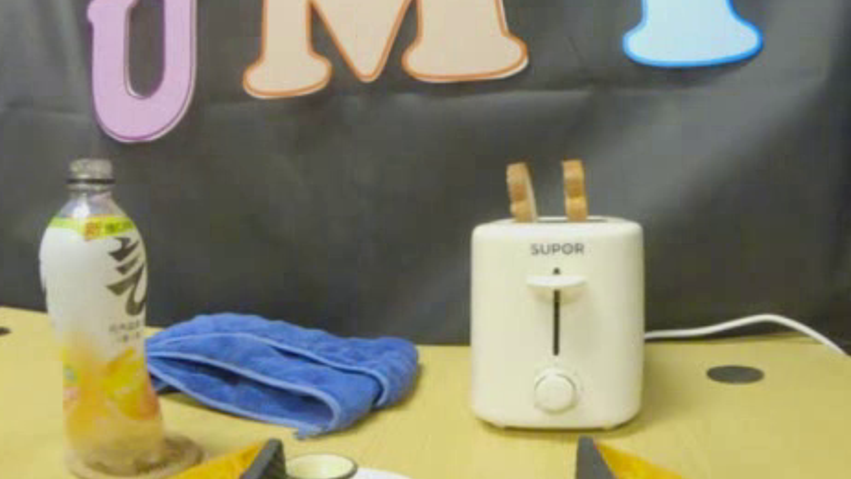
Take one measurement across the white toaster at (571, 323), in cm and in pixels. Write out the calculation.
Actual size ≈ 12.5 cm
Opposite edges: (472, 323), (641, 323)
Size in pixels = 641 − 472 = 169 px
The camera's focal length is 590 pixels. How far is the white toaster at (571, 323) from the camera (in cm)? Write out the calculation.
Depth = focal length × actual size / size in pixels = 590 × 12.5 / 169 = 43.6 cm
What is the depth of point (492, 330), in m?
0.431
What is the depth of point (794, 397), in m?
0.431
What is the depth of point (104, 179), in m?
0.319
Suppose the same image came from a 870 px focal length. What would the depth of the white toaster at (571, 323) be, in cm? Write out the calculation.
Depth = focal length × actual size / size in pixels = 870 × 12.5 / 169 = 64.3 cm
